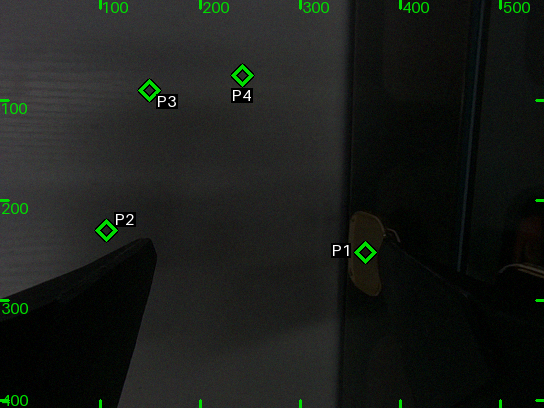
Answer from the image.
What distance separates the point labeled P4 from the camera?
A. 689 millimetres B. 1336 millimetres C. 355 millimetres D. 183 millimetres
D. 183 millimetres
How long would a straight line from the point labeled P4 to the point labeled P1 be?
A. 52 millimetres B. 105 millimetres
B. 105 millimetres
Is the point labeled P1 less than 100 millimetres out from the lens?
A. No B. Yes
A. No
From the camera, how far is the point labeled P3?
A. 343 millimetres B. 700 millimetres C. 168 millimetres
C. 168 millimetres
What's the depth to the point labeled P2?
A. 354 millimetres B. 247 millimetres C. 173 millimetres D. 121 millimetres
C. 173 millimetres
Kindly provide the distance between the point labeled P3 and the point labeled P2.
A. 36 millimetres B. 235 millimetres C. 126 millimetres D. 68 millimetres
D. 68 millimetres
